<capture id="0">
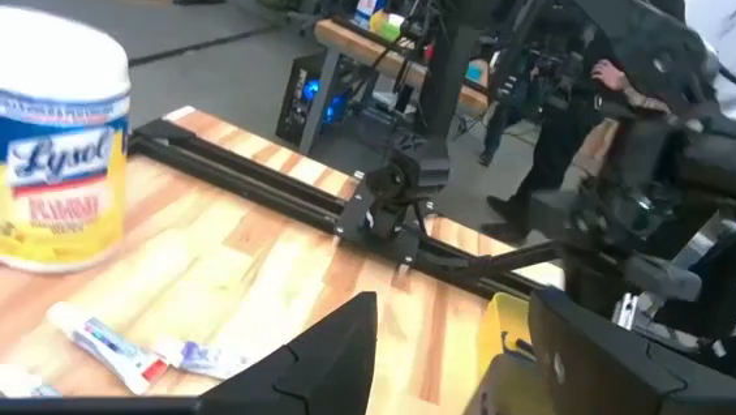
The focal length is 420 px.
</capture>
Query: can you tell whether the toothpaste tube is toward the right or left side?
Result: left
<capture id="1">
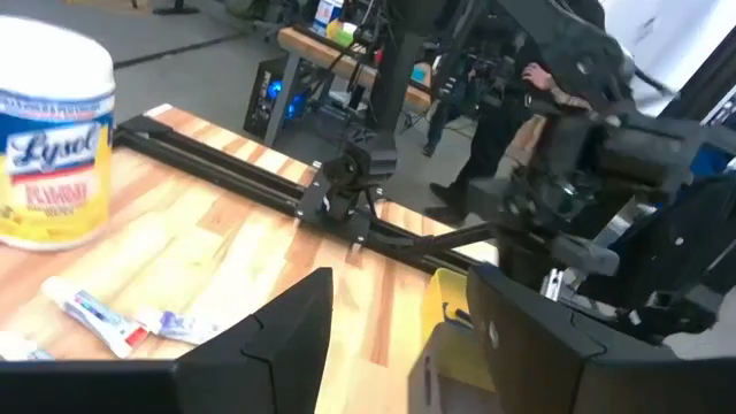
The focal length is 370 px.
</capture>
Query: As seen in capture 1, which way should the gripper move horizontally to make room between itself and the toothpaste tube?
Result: right
